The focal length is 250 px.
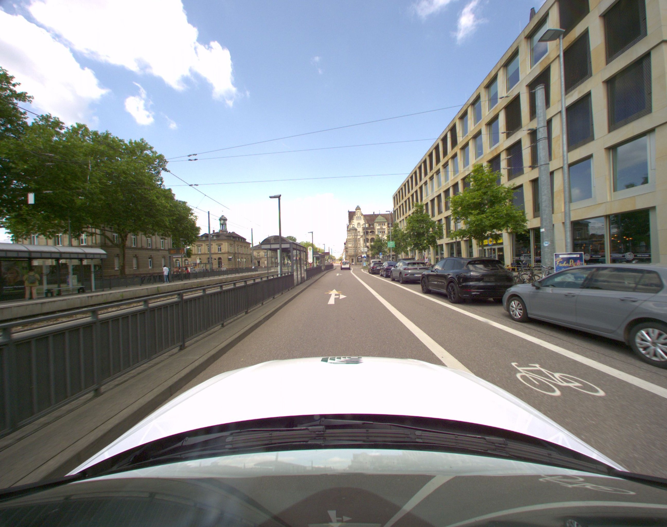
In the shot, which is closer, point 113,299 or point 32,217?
point 113,299

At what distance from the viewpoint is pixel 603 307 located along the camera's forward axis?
4.21 meters

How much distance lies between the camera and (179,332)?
13.2 feet

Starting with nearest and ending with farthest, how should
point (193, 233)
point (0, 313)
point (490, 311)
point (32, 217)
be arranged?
point (490, 311), point (0, 313), point (32, 217), point (193, 233)

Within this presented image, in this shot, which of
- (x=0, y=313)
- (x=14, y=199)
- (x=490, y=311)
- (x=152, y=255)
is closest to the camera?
(x=490, y=311)

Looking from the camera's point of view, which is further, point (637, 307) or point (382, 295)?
point (382, 295)

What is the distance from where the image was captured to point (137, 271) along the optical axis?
43.9 metres

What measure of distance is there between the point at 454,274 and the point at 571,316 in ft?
14.0

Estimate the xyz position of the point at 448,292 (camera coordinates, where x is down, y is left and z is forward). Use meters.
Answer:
(1.14, -4.11, 9.32)

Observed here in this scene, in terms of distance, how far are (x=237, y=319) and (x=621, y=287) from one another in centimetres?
760

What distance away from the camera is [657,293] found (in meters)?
3.58

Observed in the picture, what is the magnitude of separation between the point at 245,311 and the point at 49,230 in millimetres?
40831

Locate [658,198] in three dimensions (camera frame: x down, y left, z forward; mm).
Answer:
(-2951, -15160, 11818)

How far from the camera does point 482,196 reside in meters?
14.6

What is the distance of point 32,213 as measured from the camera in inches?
900

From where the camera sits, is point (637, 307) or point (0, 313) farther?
point (0, 313)

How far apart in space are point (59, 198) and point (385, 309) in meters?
25.3

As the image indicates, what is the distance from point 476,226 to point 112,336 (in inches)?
600

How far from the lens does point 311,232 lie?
85.8 feet

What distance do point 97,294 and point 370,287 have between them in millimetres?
16617

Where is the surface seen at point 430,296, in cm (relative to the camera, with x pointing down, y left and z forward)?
(146, -393, 1068)

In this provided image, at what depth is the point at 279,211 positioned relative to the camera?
12.0 metres

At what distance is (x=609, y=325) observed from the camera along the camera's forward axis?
4113 mm
